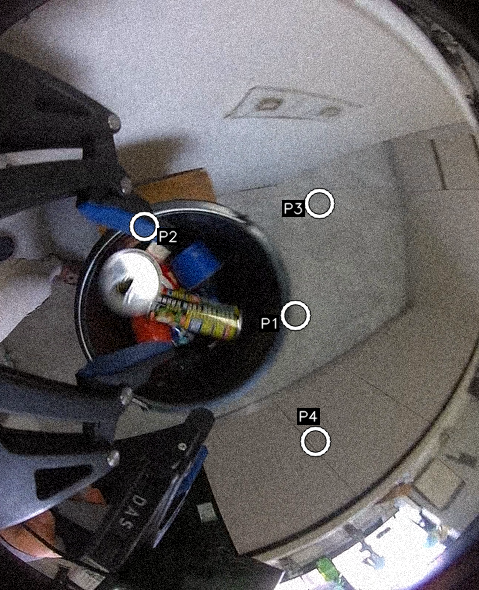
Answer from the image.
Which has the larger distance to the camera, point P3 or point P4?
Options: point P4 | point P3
point P3
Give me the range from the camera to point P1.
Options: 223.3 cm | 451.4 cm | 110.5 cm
110.5 cm
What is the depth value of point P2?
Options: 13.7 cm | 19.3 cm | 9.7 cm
9.7 cm
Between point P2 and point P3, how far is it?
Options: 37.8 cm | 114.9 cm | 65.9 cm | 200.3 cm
114.9 cm
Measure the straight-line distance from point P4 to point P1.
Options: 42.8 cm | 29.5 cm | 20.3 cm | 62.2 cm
62.2 cm
